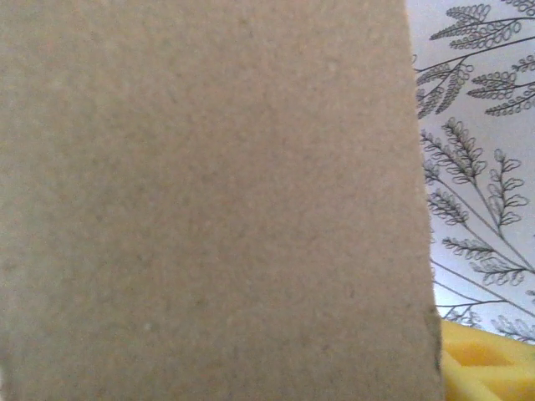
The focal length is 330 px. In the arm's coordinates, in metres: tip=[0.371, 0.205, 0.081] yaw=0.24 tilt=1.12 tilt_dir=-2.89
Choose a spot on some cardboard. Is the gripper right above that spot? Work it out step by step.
Cardboard: pixel (214, 213)
Spot straight below the gripper: (439, 258)
Offset right in the image ≈ 0.018 m (measured parallel to the ground, though from here the point appears left of the landing spot)
Offset up in the image ≈ 0.048 m
Image right, in the arm's axes = (cos(yaw), sin(yaw)) = (cos(0.24), sin(0.24)) = (0.971, 0.238)
Image up, in the arm's axes = (-sin(yaw), cos(yaw)) = (-0.238, 0.971)
Move = offset right × image right + offset up × image up = 0.018 × (0.971, 0.238) + 0.048 × (-0.238, 0.971) = (0.006, 0.051) m
Goal = tip + move = (0.371, 0.205) + (0.006, 0.051) = (0.377, 0.256) m
Length of the move = √(0.006² + 0.051²) = 0.051 m
Lined up (within 0.02 m)? 0.051 ≥ 0.02, so no
